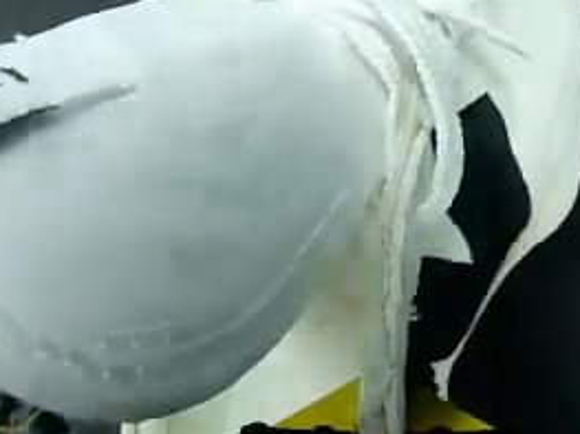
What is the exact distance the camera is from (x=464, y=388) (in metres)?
0.21

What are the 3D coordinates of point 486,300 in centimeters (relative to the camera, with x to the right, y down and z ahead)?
(9.5, 4.2, 21.2)

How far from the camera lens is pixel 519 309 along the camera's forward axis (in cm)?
20.7

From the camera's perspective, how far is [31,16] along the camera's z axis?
28.6cm

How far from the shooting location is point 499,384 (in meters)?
0.21

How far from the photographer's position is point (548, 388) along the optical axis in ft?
0.67

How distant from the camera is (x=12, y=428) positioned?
2.875 feet

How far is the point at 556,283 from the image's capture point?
7.95 inches

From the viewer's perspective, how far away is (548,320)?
203 mm

